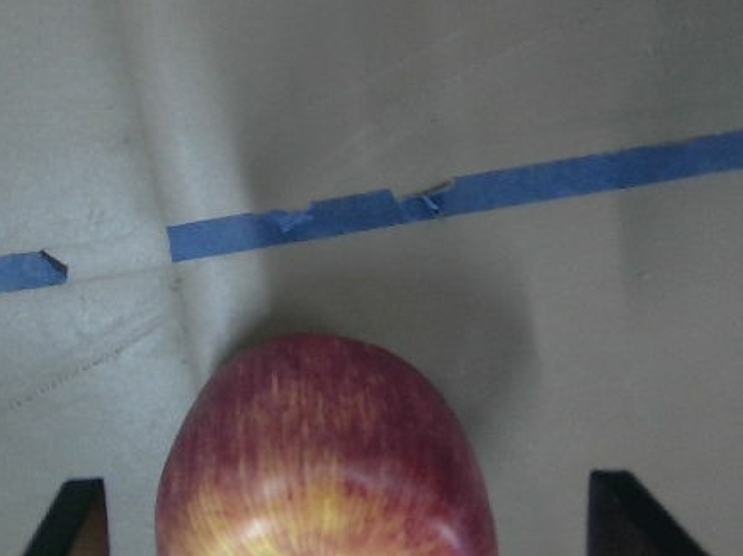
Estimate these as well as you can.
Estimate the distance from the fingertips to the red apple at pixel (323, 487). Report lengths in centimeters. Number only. 0.8
